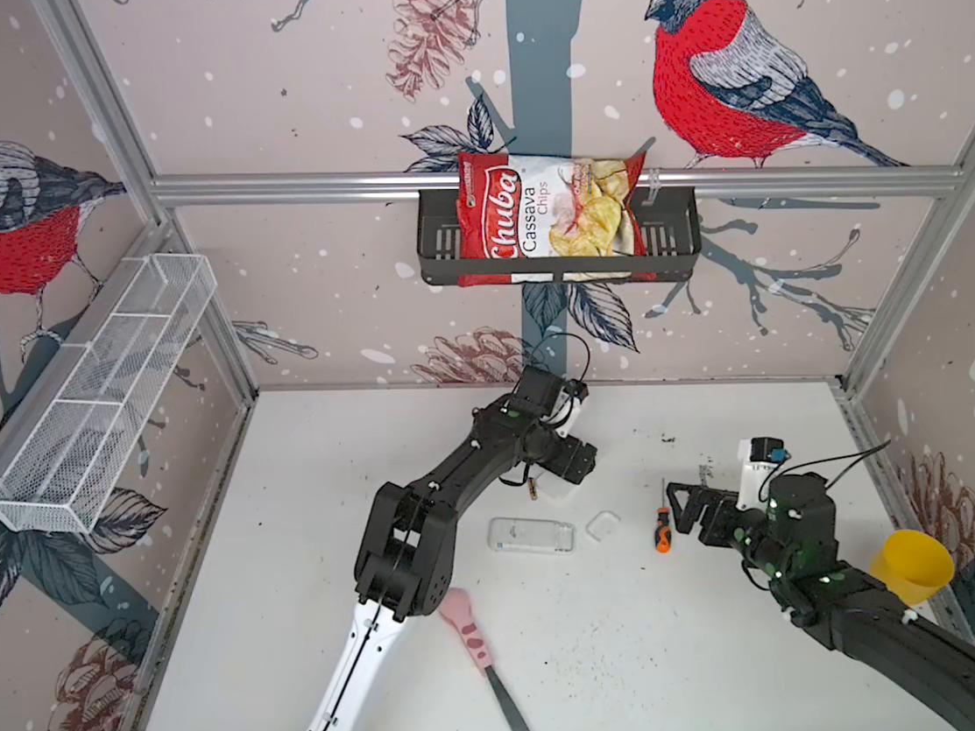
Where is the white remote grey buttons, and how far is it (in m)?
(506, 535), 1.006 m
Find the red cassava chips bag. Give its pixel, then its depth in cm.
(520, 217), 88.7 cm
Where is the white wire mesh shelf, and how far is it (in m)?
(100, 388), 0.803 m
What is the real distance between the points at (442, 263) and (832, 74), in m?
0.592
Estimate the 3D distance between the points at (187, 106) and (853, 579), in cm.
103.0
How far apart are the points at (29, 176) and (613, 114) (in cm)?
74.4
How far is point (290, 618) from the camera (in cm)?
94.2
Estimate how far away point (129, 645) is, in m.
0.916
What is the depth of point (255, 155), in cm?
93.2
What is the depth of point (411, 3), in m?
0.804
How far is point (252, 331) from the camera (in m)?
1.177
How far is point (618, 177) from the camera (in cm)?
88.0
